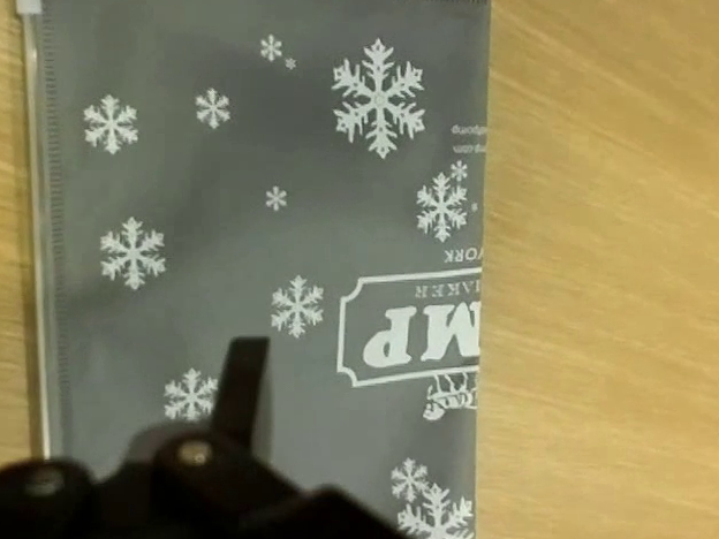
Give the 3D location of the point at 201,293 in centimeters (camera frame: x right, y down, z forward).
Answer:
(-5.7, 0.9, 30.2)

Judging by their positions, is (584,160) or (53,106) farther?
(584,160)

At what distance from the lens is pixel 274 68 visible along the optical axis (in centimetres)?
30.0

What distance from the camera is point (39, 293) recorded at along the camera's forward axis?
27.8 cm

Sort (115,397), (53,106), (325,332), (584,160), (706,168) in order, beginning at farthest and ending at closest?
(706,168) > (584,160) > (325,332) > (115,397) > (53,106)

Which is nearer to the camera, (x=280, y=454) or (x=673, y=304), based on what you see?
(x=280, y=454)

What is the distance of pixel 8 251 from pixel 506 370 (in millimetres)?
224

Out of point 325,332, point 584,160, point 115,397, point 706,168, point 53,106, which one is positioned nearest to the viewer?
point 53,106

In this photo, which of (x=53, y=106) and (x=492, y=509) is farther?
(x=492, y=509)

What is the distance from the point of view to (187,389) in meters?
0.306

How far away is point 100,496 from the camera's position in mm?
112

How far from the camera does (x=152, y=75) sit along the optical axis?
0.920ft

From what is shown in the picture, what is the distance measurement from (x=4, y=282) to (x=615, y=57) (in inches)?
11.10

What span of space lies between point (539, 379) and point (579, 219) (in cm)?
7.8

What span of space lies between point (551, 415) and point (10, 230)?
0.262 metres

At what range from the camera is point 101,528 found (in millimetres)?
108

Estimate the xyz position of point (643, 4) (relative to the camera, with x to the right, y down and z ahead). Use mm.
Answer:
(131, -123, 395)

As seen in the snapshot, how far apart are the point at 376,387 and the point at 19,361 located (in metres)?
0.137

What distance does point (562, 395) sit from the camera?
0.414 metres

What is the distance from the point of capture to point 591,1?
379mm

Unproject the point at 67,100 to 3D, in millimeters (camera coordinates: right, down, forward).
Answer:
(-94, -54, 269)

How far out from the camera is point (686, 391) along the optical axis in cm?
45.9

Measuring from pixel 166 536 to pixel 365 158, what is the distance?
22.6 centimetres
